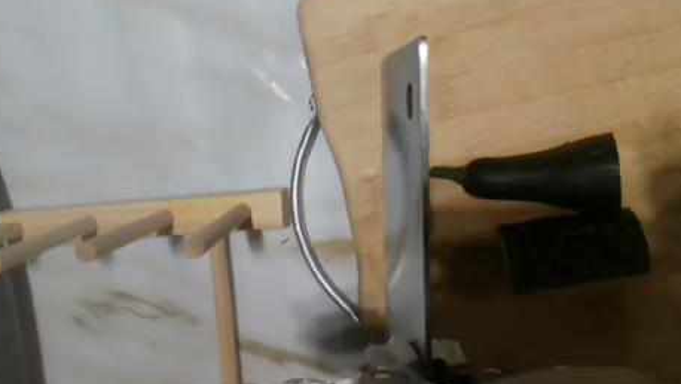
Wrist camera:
what is distance of the point at (61, 26) to the camera
Report lengths in centimetres. Round it. Leave out the unit.
36
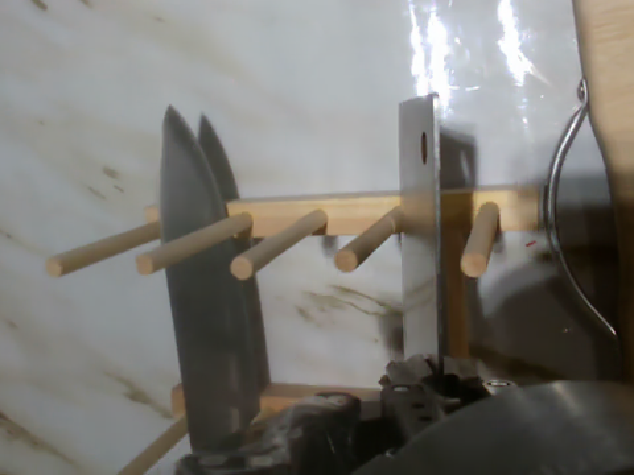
what is distance of the point at (559, 231) to the camera
Report lengths in centimetres. Round it. Leave out the unit.
29
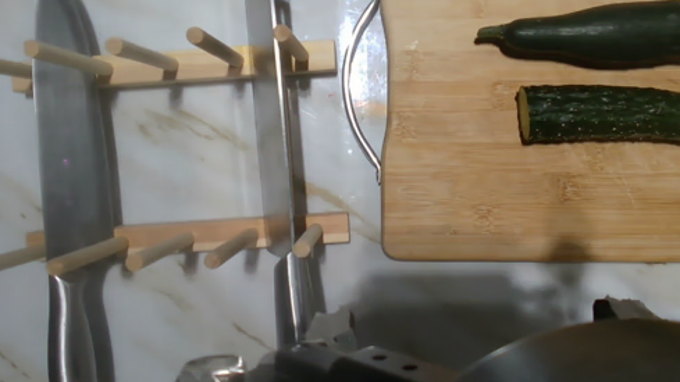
what is distance of the point at (328, 228) to the camera
Report lengths in centimetres. Round it. Leave out the unit.
42
